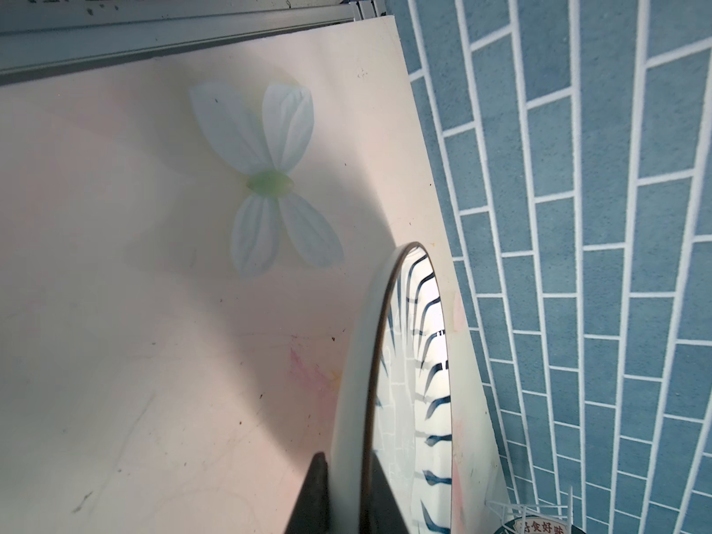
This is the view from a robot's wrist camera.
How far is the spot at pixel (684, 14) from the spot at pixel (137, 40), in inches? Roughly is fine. 14 in
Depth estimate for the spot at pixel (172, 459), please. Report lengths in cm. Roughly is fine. 11 cm
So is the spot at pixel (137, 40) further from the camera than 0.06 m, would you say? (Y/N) Y
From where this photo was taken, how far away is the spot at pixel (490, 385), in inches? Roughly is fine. 21 in
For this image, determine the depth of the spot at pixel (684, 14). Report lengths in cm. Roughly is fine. 24 cm
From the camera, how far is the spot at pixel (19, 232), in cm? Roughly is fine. 9 cm
